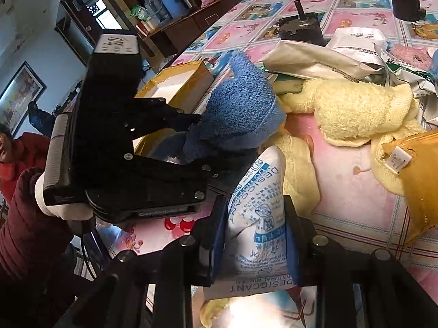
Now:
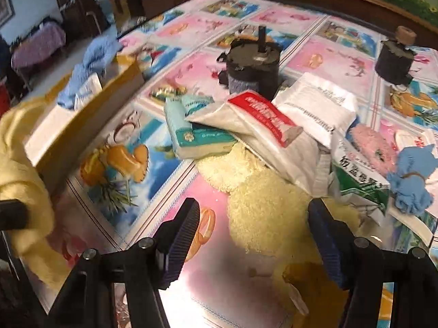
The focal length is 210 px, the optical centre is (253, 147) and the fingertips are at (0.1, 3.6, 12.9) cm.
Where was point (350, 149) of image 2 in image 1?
[391, 56]
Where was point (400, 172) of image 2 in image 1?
out of view
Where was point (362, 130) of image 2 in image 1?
[397, 47]
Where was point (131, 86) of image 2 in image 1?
[206, 80]
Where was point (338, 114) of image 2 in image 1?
[375, 43]
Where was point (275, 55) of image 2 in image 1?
[314, 20]
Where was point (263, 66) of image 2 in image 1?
[309, 26]
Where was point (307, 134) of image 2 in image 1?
[357, 60]
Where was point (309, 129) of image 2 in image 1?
[358, 57]
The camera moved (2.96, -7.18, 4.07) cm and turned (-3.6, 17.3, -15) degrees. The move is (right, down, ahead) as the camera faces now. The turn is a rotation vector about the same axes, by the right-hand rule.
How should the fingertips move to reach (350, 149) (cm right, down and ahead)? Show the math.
Match in image 1: (391, 56)
Lens distortion: too large to triangulate
Depth by eye ≈ 15.3 cm
Right of the camera ≈ 7.7 cm
Down from the camera ≈ 0.1 cm
Offset = (right, down, depth) − fingertips = (7.7, 0.1, 15.3) − (0.1, 3.6, 12.9) = (7.6, -3.5, 2.4) cm
Between the fingers? no
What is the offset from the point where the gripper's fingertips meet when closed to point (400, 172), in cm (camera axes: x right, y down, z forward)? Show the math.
Match in image 1: out of view, so can't triangulate
Depth by eye ≈ 15.1 cm
Right of the camera ≈ 13.0 cm
Down from the camera ≈ 2.3 cm
Offset = (right, down, depth) − fingertips = (13.0, 2.3, 15.1) − (0.1, 3.6, 12.9) = (12.9, -1.3, 2.2) cm
Between the fingers? no
